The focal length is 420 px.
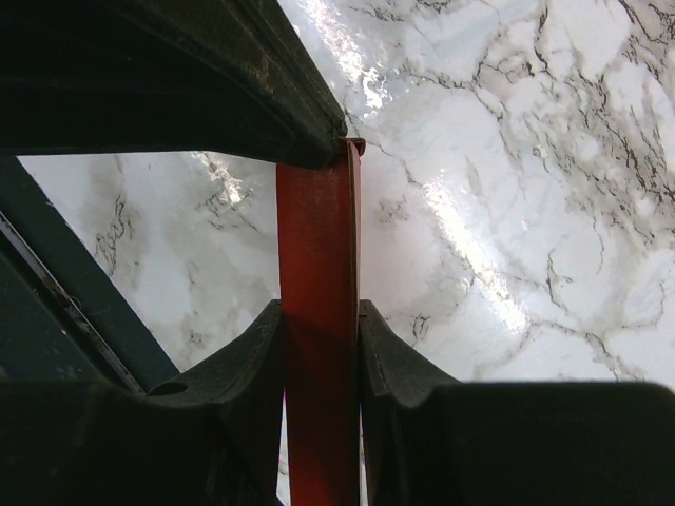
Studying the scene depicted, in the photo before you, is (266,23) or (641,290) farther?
(641,290)

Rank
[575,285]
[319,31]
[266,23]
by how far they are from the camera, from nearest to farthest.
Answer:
[266,23]
[319,31]
[575,285]

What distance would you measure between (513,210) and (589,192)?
3.7cm

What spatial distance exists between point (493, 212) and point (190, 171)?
0.148 meters

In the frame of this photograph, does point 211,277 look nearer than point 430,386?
No

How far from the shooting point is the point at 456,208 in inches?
7.90

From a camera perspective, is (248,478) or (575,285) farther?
(575,285)

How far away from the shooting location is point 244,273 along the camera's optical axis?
0.688 ft

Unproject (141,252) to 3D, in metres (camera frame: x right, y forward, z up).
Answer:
(-0.100, 0.208, 0.001)

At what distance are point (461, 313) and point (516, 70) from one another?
0.118 meters

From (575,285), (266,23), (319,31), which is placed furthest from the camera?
(575,285)

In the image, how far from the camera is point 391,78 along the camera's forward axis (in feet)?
0.618

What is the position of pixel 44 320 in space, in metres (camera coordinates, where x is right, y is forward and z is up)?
(-0.158, 0.219, -0.035)

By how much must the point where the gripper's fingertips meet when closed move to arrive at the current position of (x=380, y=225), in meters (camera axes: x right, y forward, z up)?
(0.026, 0.054, 0.034)

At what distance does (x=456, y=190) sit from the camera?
199 mm

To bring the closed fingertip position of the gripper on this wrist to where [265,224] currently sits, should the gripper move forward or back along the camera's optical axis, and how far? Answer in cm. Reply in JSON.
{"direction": "forward", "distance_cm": 5.5}

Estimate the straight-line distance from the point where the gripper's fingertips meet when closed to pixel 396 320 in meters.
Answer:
0.075

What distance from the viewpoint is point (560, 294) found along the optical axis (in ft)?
0.685

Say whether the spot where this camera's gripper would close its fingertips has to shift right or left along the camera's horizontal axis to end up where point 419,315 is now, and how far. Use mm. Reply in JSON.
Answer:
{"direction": "right", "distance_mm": 47}

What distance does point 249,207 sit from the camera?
7.97 inches

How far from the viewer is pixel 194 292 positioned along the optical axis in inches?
8.37

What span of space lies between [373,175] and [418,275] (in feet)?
0.179

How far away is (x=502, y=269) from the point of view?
207 mm

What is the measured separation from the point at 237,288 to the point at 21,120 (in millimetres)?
142

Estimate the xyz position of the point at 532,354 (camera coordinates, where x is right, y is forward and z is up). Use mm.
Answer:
(101, 216, -52)

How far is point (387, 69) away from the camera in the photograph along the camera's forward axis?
188mm

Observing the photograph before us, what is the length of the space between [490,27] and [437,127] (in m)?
0.048
